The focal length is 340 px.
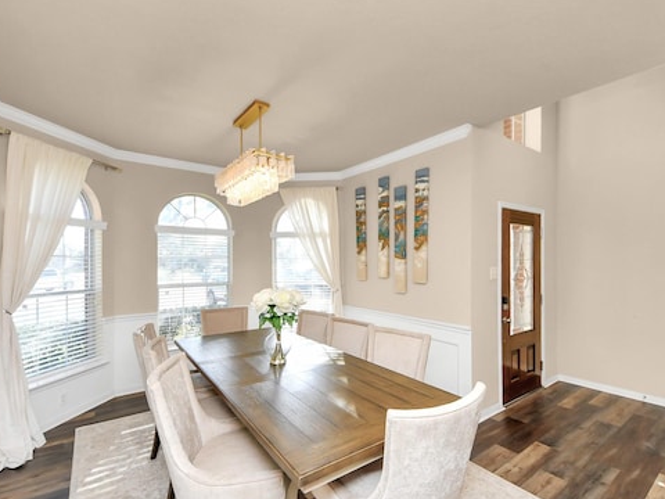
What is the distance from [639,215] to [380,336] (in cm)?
315

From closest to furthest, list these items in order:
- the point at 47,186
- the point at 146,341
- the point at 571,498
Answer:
1. the point at 571,498
2. the point at 146,341
3. the point at 47,186

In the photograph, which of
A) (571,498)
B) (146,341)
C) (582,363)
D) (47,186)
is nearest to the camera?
(571,498)

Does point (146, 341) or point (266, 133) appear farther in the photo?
point (266, 133)

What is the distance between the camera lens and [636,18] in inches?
64.0

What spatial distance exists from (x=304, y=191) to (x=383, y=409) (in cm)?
352

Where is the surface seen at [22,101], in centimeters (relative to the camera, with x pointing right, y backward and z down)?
(-235, -282, -113)

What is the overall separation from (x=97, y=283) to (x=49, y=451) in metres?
1.55

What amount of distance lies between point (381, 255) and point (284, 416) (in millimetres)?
2654

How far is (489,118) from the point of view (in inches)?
115

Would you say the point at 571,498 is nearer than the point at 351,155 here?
Yes

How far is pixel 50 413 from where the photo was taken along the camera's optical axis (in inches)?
127

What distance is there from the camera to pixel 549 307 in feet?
12.9

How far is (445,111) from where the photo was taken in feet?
9.21

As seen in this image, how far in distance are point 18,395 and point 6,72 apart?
233 centimetres

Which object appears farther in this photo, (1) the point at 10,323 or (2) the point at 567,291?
(2) the point at 567,291

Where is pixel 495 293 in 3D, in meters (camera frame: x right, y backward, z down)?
(1.64, -3.30, 0.43)

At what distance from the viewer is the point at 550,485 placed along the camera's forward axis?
212 centimetres

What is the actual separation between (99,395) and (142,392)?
0.41 metres

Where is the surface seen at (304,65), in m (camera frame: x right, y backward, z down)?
(-0.16, -2.16, -1.14)

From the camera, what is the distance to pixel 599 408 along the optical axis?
3178 mm

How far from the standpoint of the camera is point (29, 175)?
3033mm

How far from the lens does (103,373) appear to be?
12.3ft
